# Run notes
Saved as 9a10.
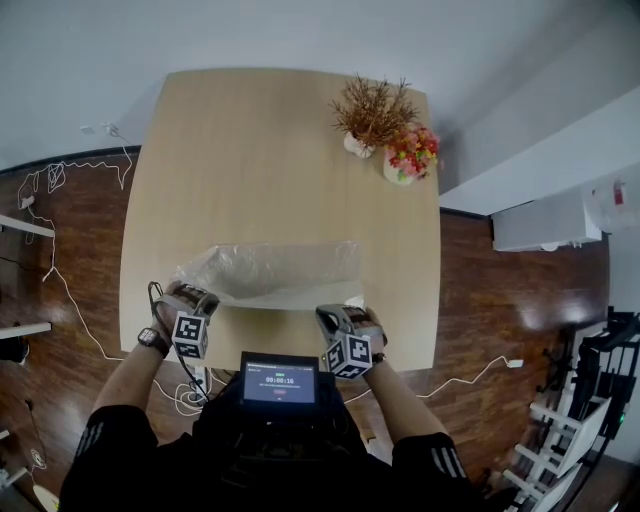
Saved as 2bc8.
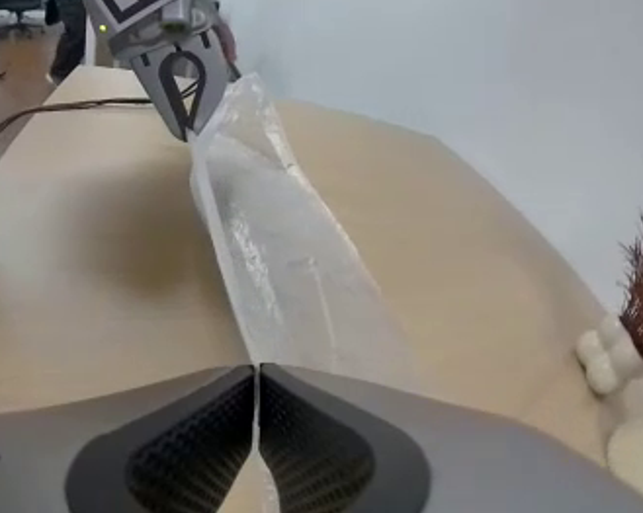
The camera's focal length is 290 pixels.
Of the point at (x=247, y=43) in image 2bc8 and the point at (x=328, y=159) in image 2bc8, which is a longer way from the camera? The point at (x=247, y=43) in image 2bc8.
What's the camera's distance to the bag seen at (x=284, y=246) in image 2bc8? 11.1 inches.
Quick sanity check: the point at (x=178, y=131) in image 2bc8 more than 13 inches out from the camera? No.
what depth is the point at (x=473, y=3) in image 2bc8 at 29.9 inches.
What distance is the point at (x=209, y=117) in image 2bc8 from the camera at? 10.3 inches.
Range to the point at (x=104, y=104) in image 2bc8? 12.2 inches.
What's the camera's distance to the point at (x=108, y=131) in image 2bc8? 10.9 inches.
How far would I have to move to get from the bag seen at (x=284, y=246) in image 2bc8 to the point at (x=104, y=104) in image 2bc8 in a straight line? 13.4 inches.
